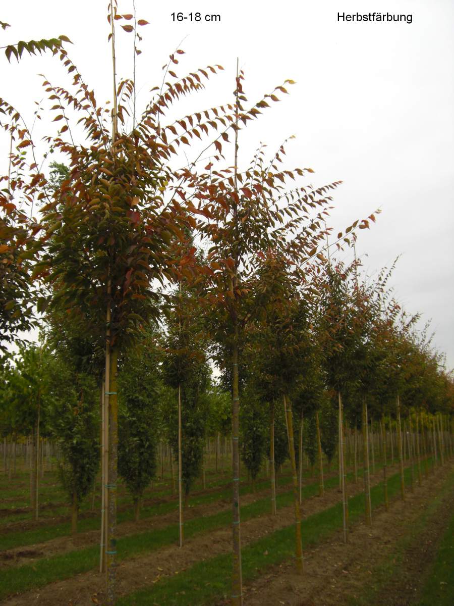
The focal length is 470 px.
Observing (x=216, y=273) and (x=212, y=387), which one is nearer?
(x=216, y=273)

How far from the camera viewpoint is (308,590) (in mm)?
7285

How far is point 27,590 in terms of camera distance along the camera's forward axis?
7488 millimetres

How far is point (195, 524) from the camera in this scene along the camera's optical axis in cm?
1226

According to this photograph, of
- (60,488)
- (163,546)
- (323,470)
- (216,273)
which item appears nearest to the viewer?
(216,273)

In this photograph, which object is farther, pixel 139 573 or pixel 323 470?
pixel 323 470

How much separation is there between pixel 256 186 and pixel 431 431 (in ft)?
166

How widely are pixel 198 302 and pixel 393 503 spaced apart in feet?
48.1

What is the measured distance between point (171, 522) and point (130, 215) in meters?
11.4

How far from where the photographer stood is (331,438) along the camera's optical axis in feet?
83.5

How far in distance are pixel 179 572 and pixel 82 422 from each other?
13.1 feet

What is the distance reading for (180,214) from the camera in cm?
397

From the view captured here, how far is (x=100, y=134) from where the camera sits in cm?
453

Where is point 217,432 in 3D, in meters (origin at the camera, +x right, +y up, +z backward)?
(-0.58, -7.57, -27.38)

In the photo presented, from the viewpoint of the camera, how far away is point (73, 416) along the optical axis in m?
10.8

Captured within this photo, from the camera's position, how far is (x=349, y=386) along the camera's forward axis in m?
11.7

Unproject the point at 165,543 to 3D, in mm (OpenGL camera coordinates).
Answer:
(-1356, -5319, -10352)

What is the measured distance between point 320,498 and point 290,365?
10021mm

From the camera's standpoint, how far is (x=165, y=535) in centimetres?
1109

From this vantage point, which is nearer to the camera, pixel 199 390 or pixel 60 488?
pixel 60 488

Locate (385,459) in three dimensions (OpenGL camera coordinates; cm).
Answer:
(527, -522, -1558)

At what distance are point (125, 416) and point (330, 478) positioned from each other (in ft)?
42.5

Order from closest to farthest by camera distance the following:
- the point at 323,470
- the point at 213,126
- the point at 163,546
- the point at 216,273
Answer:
the point at 213,126, the point at 216,273, the point at 163,546, the point at 323,470
